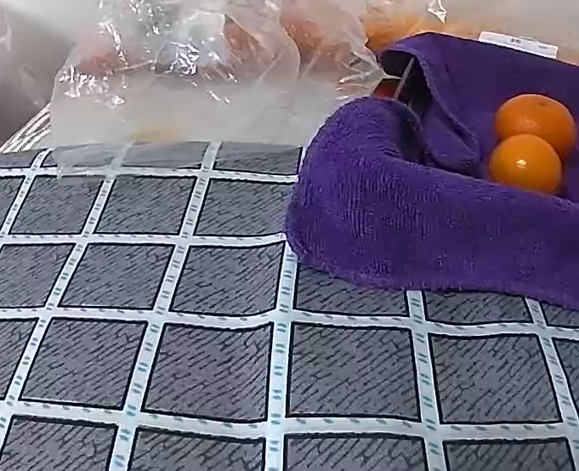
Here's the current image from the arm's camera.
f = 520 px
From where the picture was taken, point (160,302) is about 171 mm away.
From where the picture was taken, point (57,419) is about 134 mm away.
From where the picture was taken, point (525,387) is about 137 mm away.
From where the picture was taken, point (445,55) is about 310 mm away.
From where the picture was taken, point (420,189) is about 159 mm away.
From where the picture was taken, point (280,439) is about 126 mm away.
